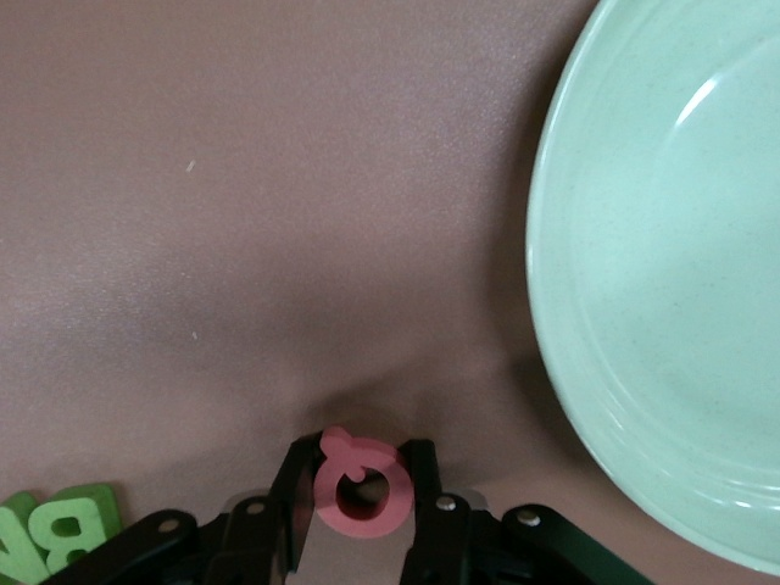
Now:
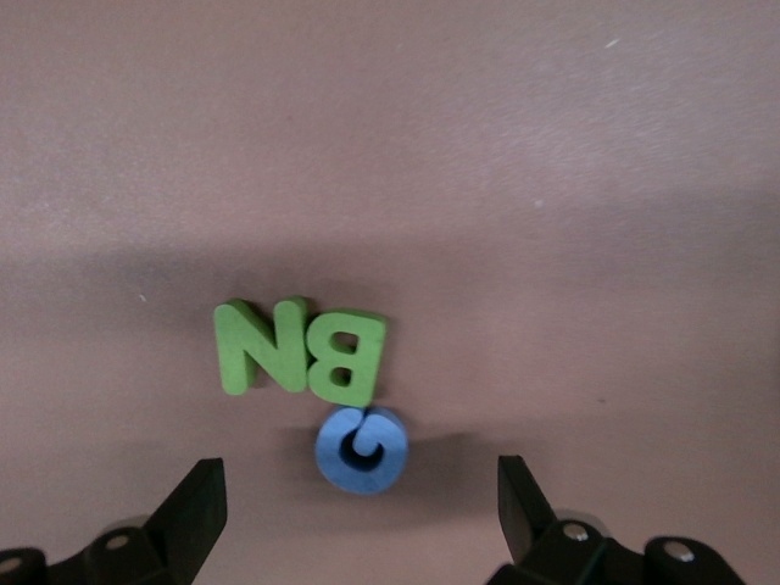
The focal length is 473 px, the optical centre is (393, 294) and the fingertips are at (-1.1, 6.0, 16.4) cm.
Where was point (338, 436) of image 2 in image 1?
out of view
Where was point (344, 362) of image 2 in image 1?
[75, 544]
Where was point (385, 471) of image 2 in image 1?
out of view
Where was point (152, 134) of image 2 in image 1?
out of view
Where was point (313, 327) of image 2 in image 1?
[32, 522]
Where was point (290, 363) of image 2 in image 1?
[26, 561]
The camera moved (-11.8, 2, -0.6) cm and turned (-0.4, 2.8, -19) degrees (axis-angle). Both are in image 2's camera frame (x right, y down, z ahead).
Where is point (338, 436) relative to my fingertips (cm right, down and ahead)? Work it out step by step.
In image 1: out of view, so can't triangulate
Depth ~ 16.0 cm
Right of the camera = (x - centre x) * depth / focal length = (338 - 393) * 16.0 / 473 = -1.9 cm
Down from the camera = (y - centre y) * depth / focal length = (436 - 294) * 16.0 / 473 = 4.8 cm
From the fingertips = (right, down, depth) - fingertips = (-1.9, 4.8, 16.0) - (-1.1, 6.0, 16.4) = (-0.8, -1.2, -0.4) cm
Between the fingers? maybe
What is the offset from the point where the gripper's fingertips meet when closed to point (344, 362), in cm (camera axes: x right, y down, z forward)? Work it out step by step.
In image 1: (75, 544)
Lens distortion: small
With the camera's turn undone = (75, 544) rotated by (0.4, -2.8, 19) degrees = (-25, 424)
Shift in x = -25 - 344 = -369 px
Pixels from centre = -25 - 393 = -418 px
Depth = (focal length * move right - pixels from centre * move ahead) / shift = (473 * (-11.8) - (-418) * (-0.6)) / (-369) = (-5581.4 - 250.8) / (-369) = -5832.2 / (-369) = 15.8 cm
Right of the camera = (x - centre x) * depth / focal length = (344 - 393) * 15.8 / 473 = -1.6 cm
Down from the camera = (y - centre y) * depth / focal length = (362 - 294) * 15.8 / 473 = 2.3 cm
From the fingertips = (right, down, depth) - fingertips = (-1.6, 2.3, 15.8) - (-1.1, 6.0, 16.4) = (-0.5, -3.7, -0.6) cm
Between the fingers? no
